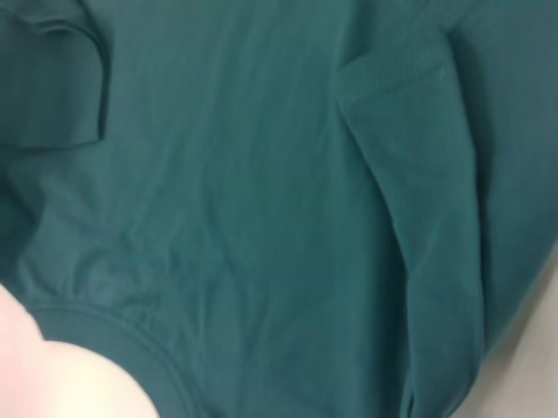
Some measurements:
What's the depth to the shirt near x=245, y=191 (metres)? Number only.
0.29
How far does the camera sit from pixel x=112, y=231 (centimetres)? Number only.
35
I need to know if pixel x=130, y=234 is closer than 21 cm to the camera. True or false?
False.
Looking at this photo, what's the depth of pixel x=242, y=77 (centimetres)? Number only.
31
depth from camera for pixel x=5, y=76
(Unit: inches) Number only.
16
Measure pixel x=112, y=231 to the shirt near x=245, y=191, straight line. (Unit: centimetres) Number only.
11
